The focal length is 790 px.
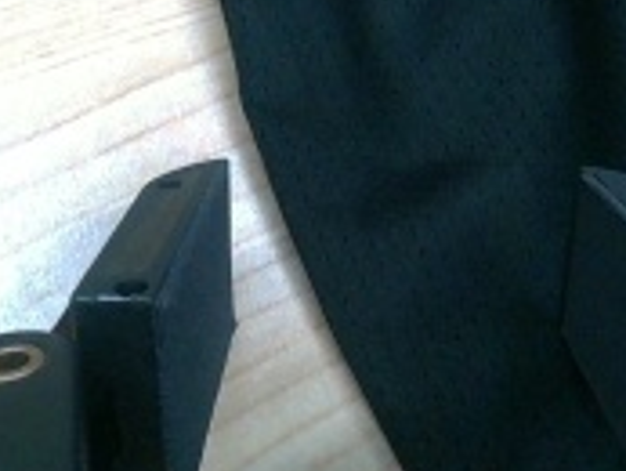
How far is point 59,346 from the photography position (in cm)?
7.1

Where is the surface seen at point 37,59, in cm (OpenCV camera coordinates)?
(-4.2, -2.7, 12.1)

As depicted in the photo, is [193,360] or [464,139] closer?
[193,360]

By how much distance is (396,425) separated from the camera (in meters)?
0.107

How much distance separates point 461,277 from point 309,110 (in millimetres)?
40

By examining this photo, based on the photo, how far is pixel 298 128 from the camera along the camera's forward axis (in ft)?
0.401

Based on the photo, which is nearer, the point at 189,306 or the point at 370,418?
the point at 189,306

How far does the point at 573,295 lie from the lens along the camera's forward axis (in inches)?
3.82

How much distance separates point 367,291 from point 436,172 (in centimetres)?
2.0

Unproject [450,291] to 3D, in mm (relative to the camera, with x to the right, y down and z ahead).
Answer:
(17, 7, 98)

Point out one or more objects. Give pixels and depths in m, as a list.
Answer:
- cloth (577, 5): 0.133 m

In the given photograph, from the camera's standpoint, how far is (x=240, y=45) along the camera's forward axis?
127 mm

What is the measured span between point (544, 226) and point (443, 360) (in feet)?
0.075

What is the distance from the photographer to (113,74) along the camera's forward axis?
0.122 meters

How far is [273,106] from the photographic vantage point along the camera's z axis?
0.123 meters

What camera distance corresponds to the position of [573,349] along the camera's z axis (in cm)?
9.8

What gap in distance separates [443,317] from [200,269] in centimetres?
3.4
